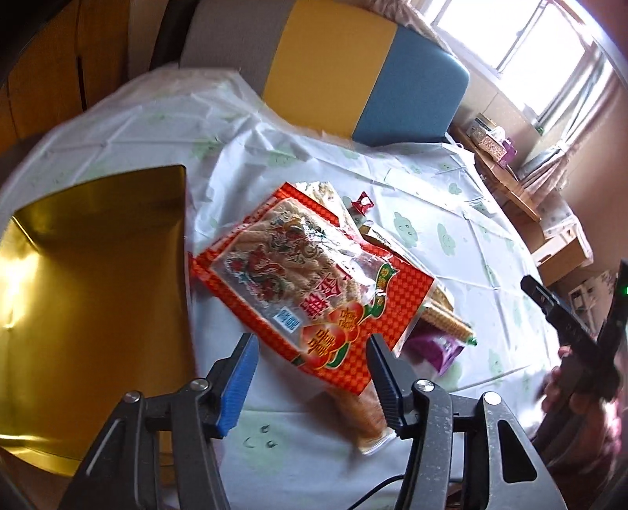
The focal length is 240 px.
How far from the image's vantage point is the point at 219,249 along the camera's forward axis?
8.71 inches

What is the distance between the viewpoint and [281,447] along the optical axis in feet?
0.521

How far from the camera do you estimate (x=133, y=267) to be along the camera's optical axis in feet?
0.630

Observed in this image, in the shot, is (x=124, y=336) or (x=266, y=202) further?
(x=266, y=202)

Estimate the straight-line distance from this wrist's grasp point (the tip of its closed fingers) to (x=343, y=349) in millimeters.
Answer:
69

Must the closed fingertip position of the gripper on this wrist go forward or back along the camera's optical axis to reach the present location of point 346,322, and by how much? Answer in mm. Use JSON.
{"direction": "forward", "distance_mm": 68}

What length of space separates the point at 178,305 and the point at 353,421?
0.184 meters

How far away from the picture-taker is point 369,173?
0.382 metres

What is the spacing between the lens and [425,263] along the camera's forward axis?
1.065 ft

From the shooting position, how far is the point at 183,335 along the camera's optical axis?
181mm

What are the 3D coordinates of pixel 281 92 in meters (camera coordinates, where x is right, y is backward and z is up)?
(-0.110, -0.678, 0.651)

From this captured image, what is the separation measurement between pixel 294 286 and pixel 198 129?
32.4 cm

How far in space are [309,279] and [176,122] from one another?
37.6cm

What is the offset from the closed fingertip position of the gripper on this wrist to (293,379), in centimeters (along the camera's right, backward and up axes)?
(-1.6, -6.2, -5.5)

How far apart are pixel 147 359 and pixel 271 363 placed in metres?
0.110

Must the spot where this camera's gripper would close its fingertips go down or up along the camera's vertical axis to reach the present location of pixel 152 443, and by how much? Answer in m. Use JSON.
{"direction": "down", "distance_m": 0.022}

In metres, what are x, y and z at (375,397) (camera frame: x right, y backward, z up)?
(0.054, -0.183, -0.106)

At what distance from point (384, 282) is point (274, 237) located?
111 mm

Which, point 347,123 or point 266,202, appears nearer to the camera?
point 266,202

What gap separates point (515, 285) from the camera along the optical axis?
0.409 meters

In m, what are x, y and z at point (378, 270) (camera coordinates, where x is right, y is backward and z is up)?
(0.063, -0.224, 0.004)

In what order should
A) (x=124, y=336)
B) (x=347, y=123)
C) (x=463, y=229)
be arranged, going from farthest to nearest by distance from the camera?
(x=347, y=123) → (x=463, y=229) → (x=124, y=336)

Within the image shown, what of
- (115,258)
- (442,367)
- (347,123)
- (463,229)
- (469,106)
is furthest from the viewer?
(469,106)

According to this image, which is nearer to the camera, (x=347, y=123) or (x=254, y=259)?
(x=254, y=259)

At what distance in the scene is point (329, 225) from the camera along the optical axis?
0.243 meters

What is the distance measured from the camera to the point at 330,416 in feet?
0.606

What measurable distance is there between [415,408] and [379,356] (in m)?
0.030
